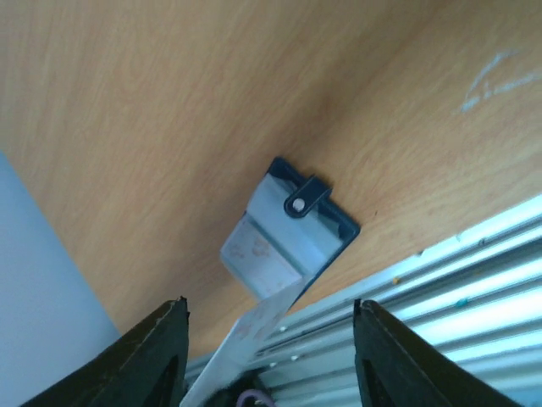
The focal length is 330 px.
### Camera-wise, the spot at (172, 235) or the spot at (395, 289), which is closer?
spot at (395, 289)

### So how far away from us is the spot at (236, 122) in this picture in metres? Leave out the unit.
0.332

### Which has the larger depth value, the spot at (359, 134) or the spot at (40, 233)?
spot at (40, 233)

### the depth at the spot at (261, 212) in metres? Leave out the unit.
0.335

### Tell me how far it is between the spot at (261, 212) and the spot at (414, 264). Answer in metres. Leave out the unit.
0.148

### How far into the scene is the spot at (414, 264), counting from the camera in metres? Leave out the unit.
0.281

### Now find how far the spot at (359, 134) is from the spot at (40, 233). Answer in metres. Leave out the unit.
0.775

